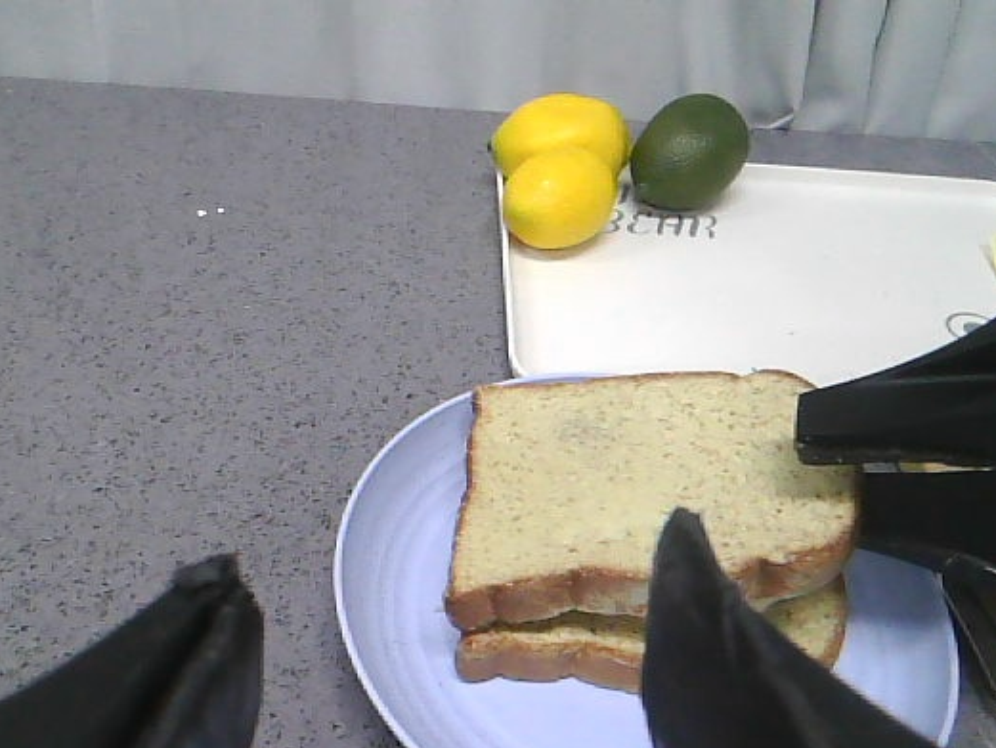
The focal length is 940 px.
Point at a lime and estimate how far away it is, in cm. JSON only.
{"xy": [691, 152], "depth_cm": 57.6}
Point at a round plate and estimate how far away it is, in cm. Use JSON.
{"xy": [434, 632], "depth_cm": 34.4}
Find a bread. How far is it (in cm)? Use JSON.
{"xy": [633, 479], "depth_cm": 34.4}
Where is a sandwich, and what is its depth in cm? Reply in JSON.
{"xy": [606, 655], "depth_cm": 32.7}
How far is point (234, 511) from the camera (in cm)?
38.9
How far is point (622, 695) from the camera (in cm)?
33.9
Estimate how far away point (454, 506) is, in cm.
38.9
